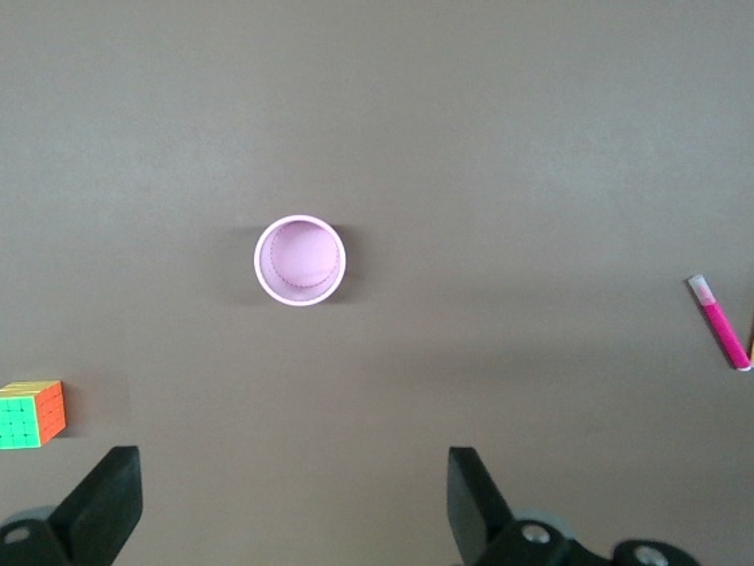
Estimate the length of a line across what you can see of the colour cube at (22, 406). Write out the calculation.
Actual size ≈ 7.8 cm
Endpoints: (20, 381), (26, 447)
Size in the image = sqrt((26 - 20)^2 + (447 - 381)^2) = 66 px
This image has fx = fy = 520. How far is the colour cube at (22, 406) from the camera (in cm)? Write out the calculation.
Depth = focal length * actual size / size in the image = 520 * 7.8 / 66 = 61.5 cm
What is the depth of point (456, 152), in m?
0.594
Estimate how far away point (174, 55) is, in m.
0.579
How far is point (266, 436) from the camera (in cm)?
63.5
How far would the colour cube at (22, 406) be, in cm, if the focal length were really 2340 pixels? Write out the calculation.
Depth = focal length * actual size / size in the image = 2340 * 7.8 / 66 = 276.5 cm
